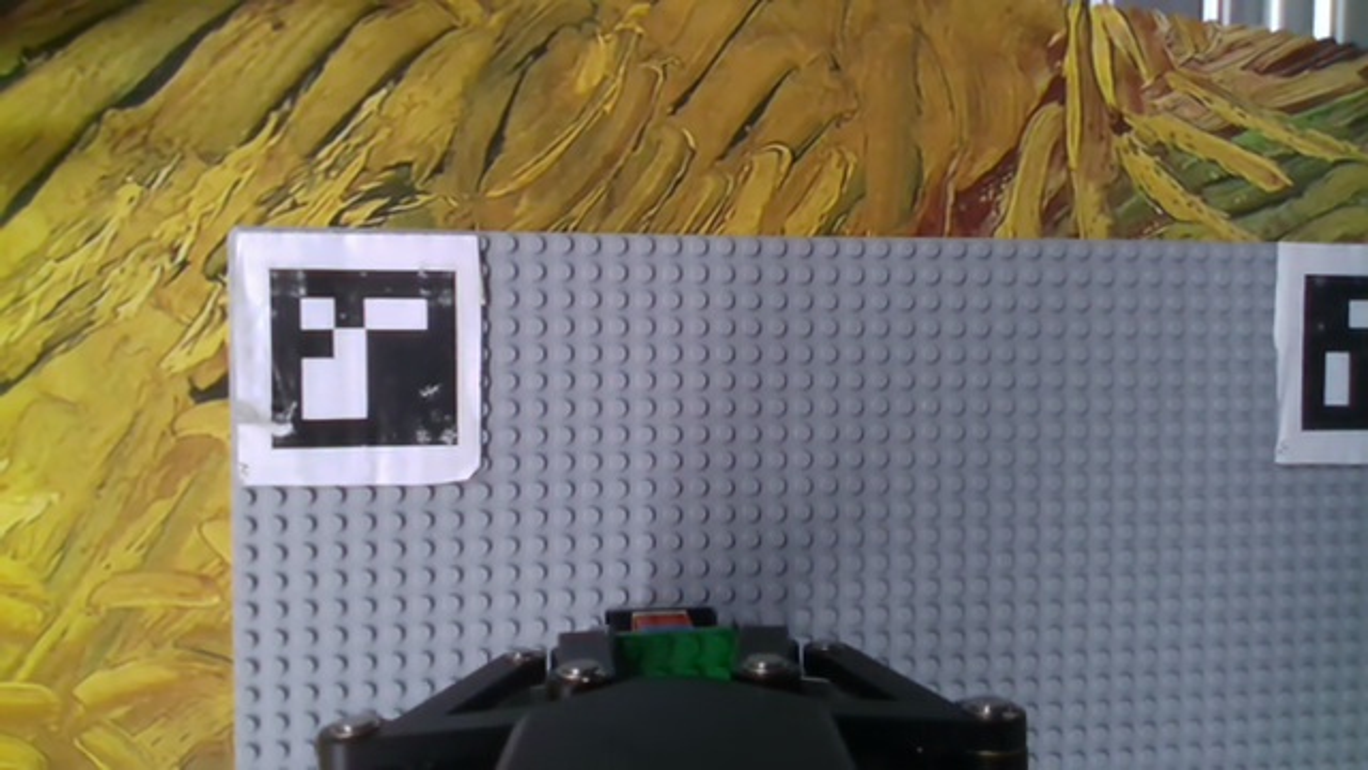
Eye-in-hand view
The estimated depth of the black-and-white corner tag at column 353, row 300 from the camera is 271 mm.
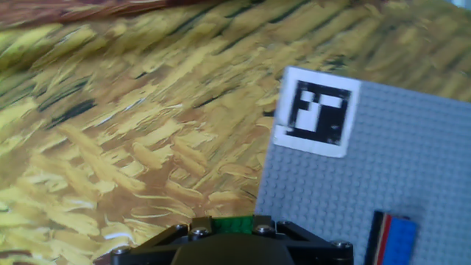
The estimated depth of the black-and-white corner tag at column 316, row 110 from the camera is 294 mm.
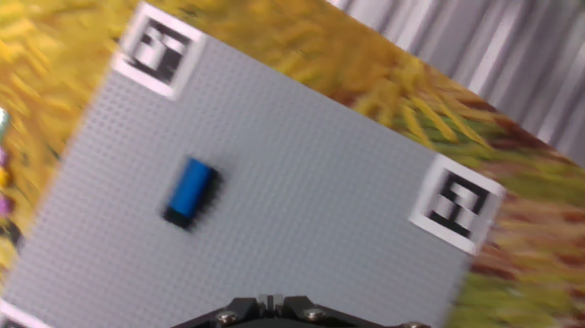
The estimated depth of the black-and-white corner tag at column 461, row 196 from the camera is 438 mm.
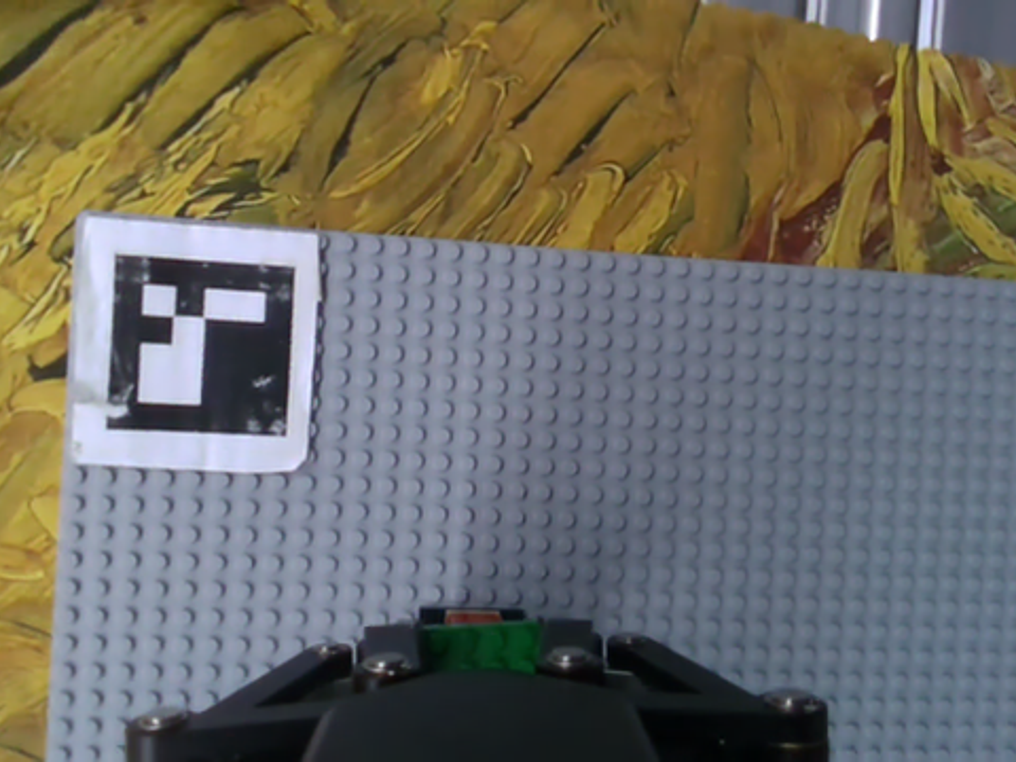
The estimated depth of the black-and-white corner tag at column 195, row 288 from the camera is 277 mm.
